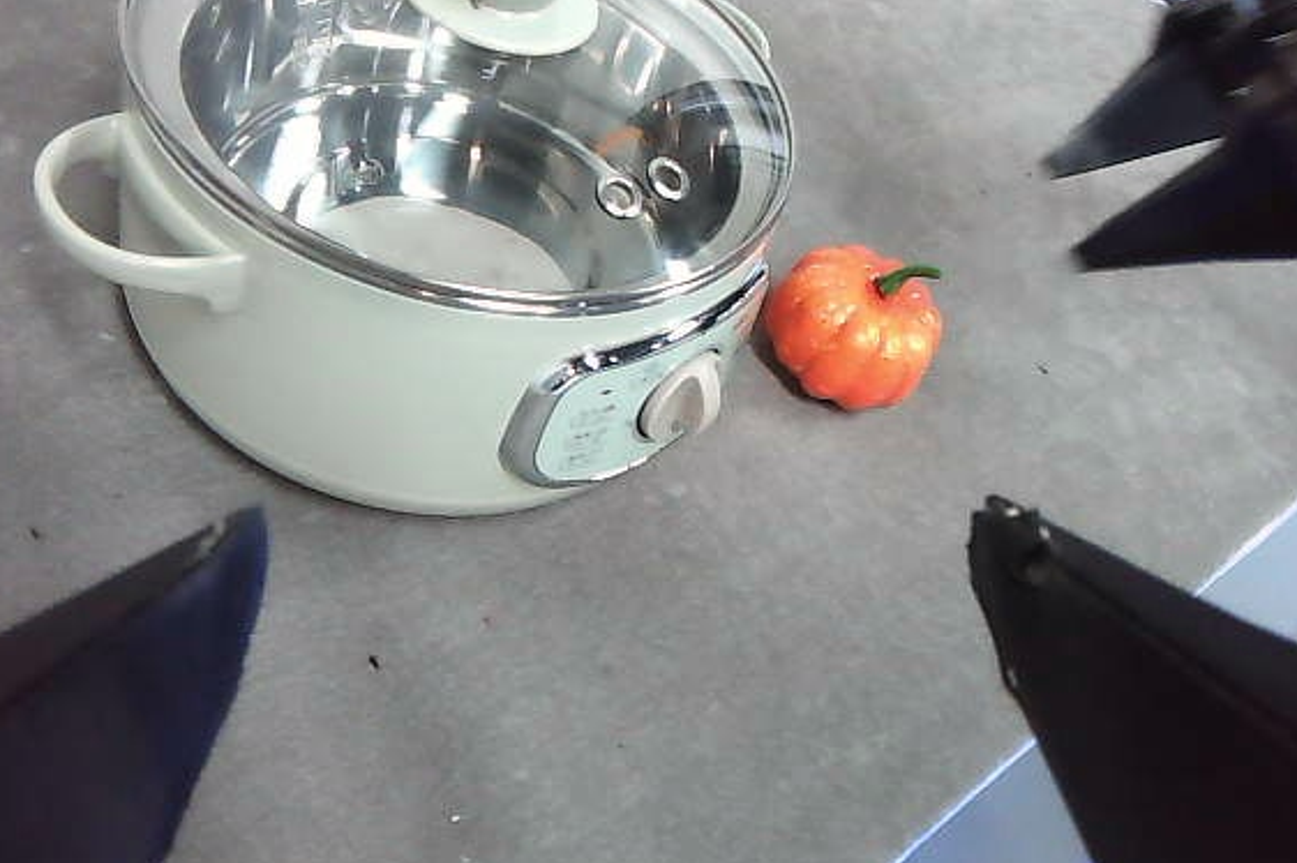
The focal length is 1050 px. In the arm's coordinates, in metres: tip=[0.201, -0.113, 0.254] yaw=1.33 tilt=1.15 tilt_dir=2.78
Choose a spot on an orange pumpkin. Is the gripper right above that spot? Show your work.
Orange pumpkin: at (850, 317)
Spot straight below the gripper: below the image
Error right in the image ≈ 0.160 m
Error up in the image ≈ 0.264 m
Image right, in the arm's axes = (cos(yaw), sin(yaw)) = (cos(1.33), sin(1.33)) = (0.238, 0.971)
Image up, in the arm's axes = (-sin(yaw), cos(yaw)) = (-0.971, 0.238)
Move = error right × image right + error up × image up = 0.160 × (0.238, 0.971) + 0.264 × (-0.971, 0.238) = (-0.218, 0.218) m
Goal = tip + move = (0.201, -0.113) + (-0.218, 0.218) = (-0.017, 0.105) m
Distance to move = √((-0.218)² + 0.218²) = 0.308 m
Lined up (within 0.02 m)? 0.308 ≥ 0.02, so no
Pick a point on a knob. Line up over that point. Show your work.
Knob: at (681, 404)
Spot straight below the gripper: below the image
Error right in the image ≈ 0.063 m
Error up in the image ≈ 0.161 m
Image right, in the arm's axes = (cos(yaw), sin(yaw)) = (cos(1.33), sin(1.33)) = (0.238, 0.971)
Image up, in the arm's axes = (-sin(yaw), cos(yaw)) = (-0.971, 0.238)
Move = error right × image right + error up × image up = 0.063 × (0.238, 0.971) + 0.161 × (-0.971, 0.238) = (-0.141, 0.099) m
Goal = tip + move = (0.201, -0.113) + (-0.141, 0.099) = (0.060, -0.014) m
Distance to move = √((-0.141)² + 0.099²) = 0.172 m
Lined up before the move (within 0.02 m)? 0.172 ≥ 0.02, so no
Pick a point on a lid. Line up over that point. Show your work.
Lid: at (518, 151)
Spot straight below the gripper: below the image
Error right in the image ≈ -0.001 m
Error up in the image ≈ 0.330 m
Image right, in the arm's axes = (cos(yaw), sin(yaw)) = (cos(1.33), sin(1.33)) = (0.238, 0.971)
Image up, in the arm's axes = (-sin(yaw), cos(yaw)) = (-0.971, 0.238)
Move = error right × image right + error up × image up = -0.001 × (0.238, 0.971) + 0.330 × (-0.971, 0.238) = (-0.321, 0.078) m
Goal = tip + move = (0.201, -0.113) + (-0.321, 0.078) = (-0.120, -0.035) m
Distance to move = √((-0.321)² + 0.078²) = 0.330 m
Lined up before the move (within 0.02 m)? 0.330 ≥ 0.02, so no
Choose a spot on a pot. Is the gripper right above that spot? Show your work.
Pot: at (451, 162)
Spot straight below the gripper: below the image
Error right in the image ≈ -0.030 m
Error up in the image ≈ 0.331 m
Image right, in the arm's axes = (cos(yaw), sin(yaw)) = (cos(1.33), sin(1.33)) = (0.238, 0.971)
Image up, in the arm's axes = (-sin(yaw), cos(yaw)) = (-0.971, 0.238)
Move = error right × image right + error up × image up = -0.030 × (0.238, 0.971) + 0.331 × (-0.971, 0.238) = (-0.329, 0.050) m
Goal = tip + move = (0.201, -0.113) + (-0.329, 0.050) = (-0.128, -0.063) m
Distance to move = √((-0.329)² + 0.050²) = 0.333 m
Lined up (within 0.02 m)? 0.333 ≥ 0.02, so no
